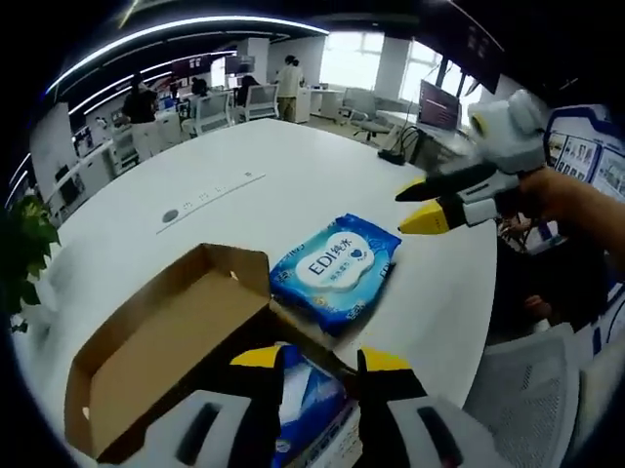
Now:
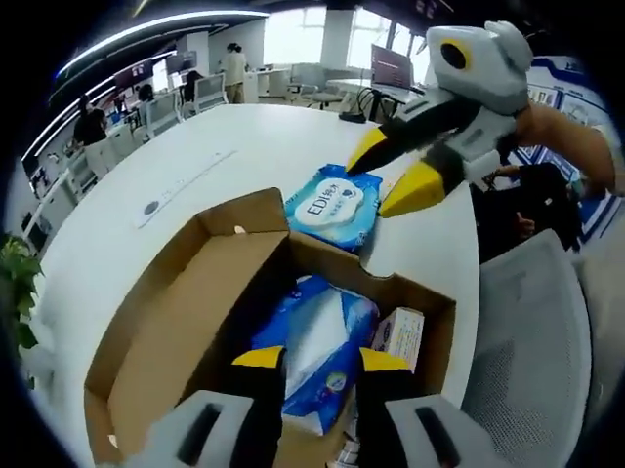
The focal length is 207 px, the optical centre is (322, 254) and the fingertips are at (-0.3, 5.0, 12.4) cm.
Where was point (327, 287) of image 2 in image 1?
[300, 360]
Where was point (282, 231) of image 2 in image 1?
[265, 297]
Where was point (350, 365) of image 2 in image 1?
[296, 437]
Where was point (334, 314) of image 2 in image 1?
[296, 389]
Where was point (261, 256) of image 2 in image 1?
[244, 314]
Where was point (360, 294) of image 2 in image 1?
[332, 375]
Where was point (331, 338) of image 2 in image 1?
[286, 411]
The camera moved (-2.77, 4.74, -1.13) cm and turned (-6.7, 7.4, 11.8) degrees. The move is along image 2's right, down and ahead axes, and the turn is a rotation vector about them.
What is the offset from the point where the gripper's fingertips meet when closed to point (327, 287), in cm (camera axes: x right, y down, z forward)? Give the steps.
In image 1: (300, 360)
Lens distortion: too large to triangulate
Depth ≈ 17.8 cm
Right of the camera = (x − centre x) × depth / focal length = (327 − 322) × 17.8 / 207 = 0.4 cm
Down from the camera = (y − centre y) × depth / focal length = (287 − 254) × 17.8 / 207 = 2.8 cm
Offset = (right, down, depth) − fingertips = (0.4, 2.8, 17.8) − (-0.3, 5.0, 12.4) = (0.7, -2.2, 5.4) cm
Between the fingers? no
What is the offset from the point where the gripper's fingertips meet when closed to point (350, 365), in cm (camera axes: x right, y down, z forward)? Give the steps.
In image 1: (296, 437)
Lens distortion: large, but it has little effect on this depth
Corrected for the turn = (296, 437) rotated by (6.7, -7.4, -11.8) degrees = (305, 404)
Shift in x = 305 − 350 = -45 px
Pixels from centre = 305 − 322 = -17 px
Depth = (focal length × move right − pixels from centre × move ahead) / shift = (207 × (-2.77) − (-17) × (-1.13)) / (-45) = (-573.39 − 19.21) / (-45) = -592.6 / (-45) = 13.2 cm
Right of the camera ≈ 2.0 cm
Down from the camera ≈ 7.9 cm
Offset = (right, down, depth) − fingertips = (2.0, 7.9, 13.2) − (-0.3, 5.0, 12.4) = (2.3, 2.9, 0.8) cm
Between the fingers? no
